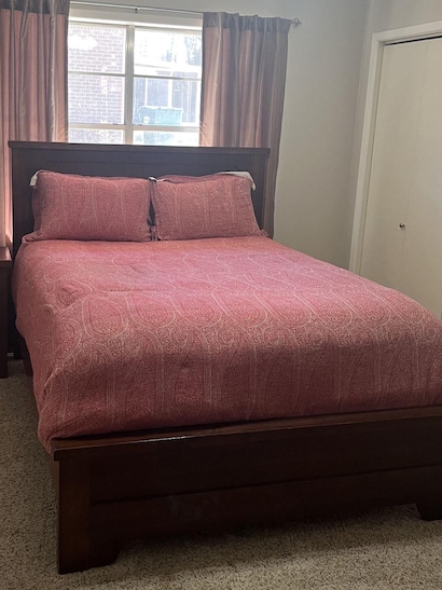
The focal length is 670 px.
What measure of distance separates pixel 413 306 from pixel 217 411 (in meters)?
0.86

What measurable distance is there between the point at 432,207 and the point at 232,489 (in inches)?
91.9

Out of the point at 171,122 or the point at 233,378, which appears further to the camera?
the point at 171,122

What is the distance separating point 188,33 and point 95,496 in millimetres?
3110

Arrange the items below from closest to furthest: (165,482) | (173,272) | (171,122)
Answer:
1. (165,482)
2. (173,272)
3. (171,122)

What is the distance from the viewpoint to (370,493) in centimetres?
244

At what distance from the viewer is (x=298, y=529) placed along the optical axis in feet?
7.99

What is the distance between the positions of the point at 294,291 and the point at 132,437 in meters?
0.87

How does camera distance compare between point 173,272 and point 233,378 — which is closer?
point 233,378

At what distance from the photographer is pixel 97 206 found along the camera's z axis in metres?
3.61

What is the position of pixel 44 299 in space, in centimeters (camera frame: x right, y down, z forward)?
(-70, 2, 260)

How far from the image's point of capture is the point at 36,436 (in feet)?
9.77

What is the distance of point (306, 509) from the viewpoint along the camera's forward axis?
93.6 inches

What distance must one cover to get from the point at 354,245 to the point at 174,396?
112 inches

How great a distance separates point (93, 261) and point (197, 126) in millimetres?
1595

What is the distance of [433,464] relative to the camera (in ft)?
8.16

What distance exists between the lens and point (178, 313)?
2.24 m

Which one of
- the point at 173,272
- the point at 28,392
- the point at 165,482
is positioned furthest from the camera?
the point at 28,392

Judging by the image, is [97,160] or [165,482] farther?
[97,160]

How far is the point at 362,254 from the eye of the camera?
462 cm

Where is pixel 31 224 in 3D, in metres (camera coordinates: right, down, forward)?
(-1.10, -0.41, 3.80)

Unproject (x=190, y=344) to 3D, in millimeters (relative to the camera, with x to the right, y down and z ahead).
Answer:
(-99, 158, 2139)

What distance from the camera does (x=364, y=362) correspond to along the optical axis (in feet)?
7.66
